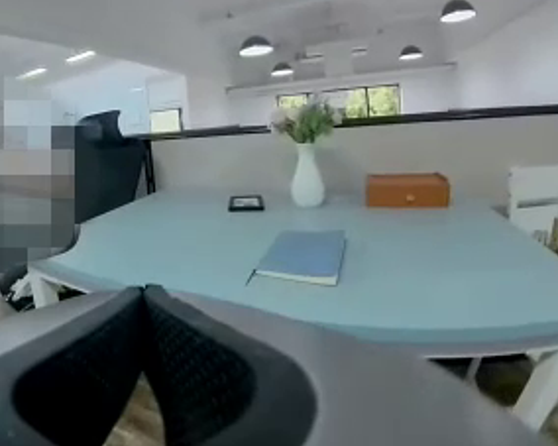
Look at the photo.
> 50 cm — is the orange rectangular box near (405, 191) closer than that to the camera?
No
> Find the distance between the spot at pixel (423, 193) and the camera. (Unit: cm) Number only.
92.8
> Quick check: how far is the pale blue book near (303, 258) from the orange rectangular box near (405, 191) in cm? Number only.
47.6
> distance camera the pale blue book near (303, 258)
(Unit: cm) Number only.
62.7
